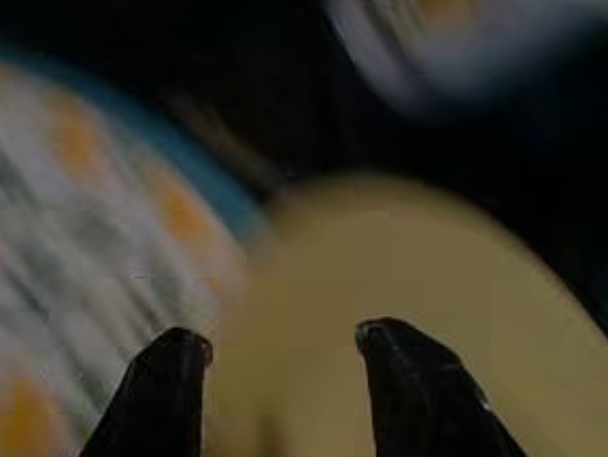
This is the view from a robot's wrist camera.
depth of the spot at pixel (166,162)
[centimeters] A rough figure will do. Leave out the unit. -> 21
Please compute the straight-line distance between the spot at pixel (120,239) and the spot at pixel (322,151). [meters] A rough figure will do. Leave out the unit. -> 0.11
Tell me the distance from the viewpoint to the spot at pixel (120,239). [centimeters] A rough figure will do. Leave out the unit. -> 20
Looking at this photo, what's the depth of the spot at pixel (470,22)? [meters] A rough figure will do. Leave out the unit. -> 0.29
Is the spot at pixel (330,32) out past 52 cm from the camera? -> No
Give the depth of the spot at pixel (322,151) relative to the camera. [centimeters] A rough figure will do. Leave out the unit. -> 29
